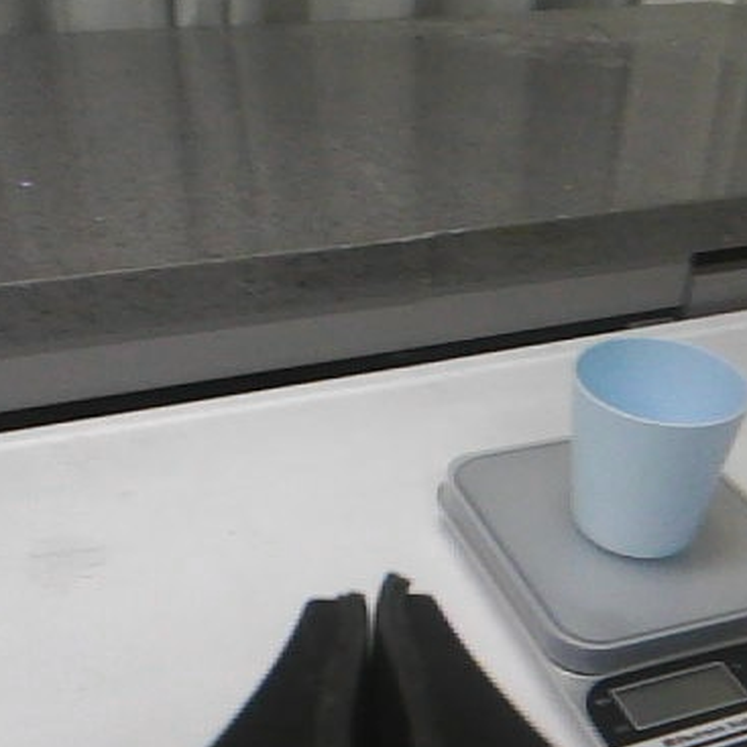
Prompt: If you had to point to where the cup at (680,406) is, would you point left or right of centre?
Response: right

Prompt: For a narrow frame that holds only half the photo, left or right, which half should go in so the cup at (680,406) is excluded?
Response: left

